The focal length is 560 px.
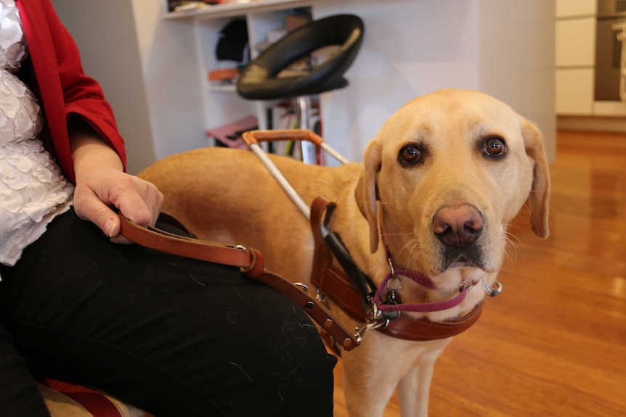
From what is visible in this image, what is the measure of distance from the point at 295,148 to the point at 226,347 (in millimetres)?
2602

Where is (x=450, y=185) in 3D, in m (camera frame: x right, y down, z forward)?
(0.23, -0.04, 0.91)

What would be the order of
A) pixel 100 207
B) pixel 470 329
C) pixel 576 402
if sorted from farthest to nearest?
pixel 470 329, pixel 576 402, pixel 100 207

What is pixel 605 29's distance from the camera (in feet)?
15.0

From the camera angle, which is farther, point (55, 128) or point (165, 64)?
point (165, 64)

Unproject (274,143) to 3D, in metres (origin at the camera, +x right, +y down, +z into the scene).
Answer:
(-0.24, -0.41, 3.51)

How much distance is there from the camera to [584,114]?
4.84m

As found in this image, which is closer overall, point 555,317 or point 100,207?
point 100,207

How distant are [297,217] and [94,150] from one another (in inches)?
19.2

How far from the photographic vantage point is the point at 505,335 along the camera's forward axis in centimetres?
189

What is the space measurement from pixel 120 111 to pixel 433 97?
120 inches

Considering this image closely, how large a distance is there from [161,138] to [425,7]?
1896mm

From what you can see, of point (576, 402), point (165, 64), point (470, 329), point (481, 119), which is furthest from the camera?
point (165, 64)

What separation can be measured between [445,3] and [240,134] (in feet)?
5.49

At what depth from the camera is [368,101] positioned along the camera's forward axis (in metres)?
2.92

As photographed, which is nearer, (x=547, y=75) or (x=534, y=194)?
(x=534, y=194)

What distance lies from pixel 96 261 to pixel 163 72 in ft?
9.70

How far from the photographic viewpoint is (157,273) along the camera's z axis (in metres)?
0.80

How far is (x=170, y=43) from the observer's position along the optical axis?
3.55m

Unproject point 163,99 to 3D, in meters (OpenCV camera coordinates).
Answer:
(-0.96, -0.70, 3.58)

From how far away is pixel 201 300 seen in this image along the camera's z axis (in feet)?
2.54

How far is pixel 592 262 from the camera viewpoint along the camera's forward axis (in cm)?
238

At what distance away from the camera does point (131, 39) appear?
3.40 metres
